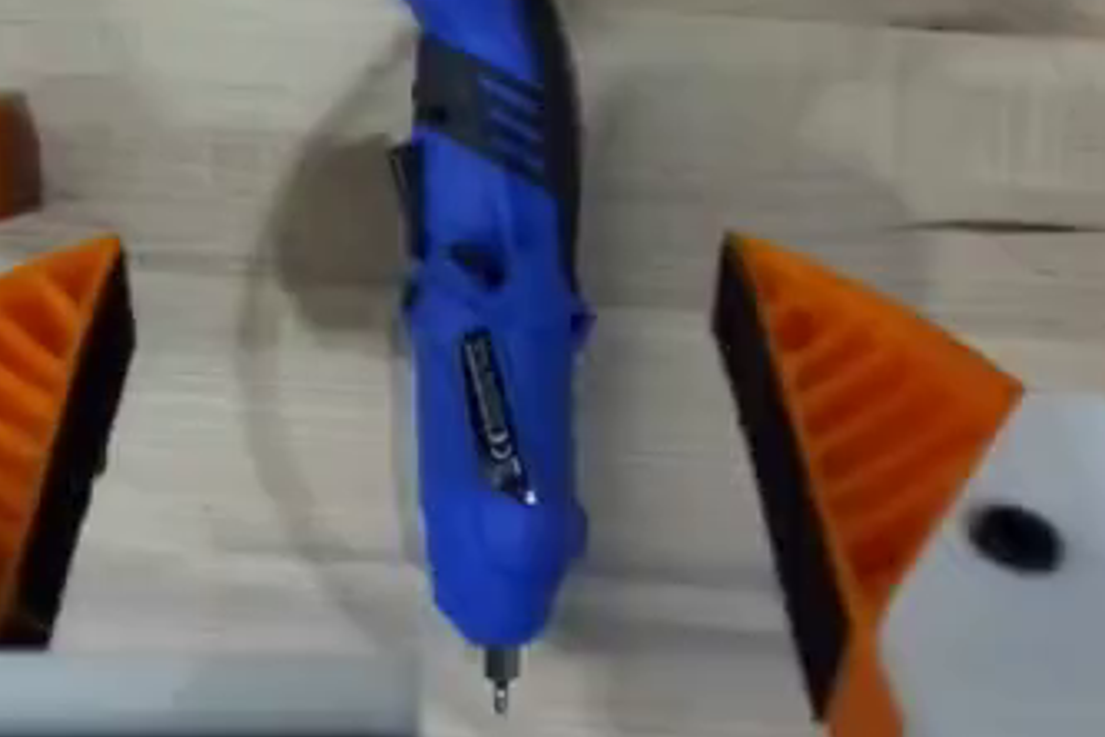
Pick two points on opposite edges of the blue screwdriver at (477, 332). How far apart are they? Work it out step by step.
Physical size ≈ 5.3 cm
Edges: (408, 336), (587, 326)
Apparent size = √((587 - 408)² + (336 - 326)²) = 179 px
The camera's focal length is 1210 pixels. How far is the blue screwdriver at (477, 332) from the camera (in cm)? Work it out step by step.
Depth = focal length · physical size / apparent size = 1210 · 5.3 / 179 = 35.8 cm
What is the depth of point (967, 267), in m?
0.37
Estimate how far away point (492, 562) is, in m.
0.34
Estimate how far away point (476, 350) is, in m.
0.34
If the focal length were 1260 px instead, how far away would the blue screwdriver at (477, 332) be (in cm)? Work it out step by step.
Depth = focal length · physical size / apparent size = 1260 · 5.3 / 179 = 37.3 cm
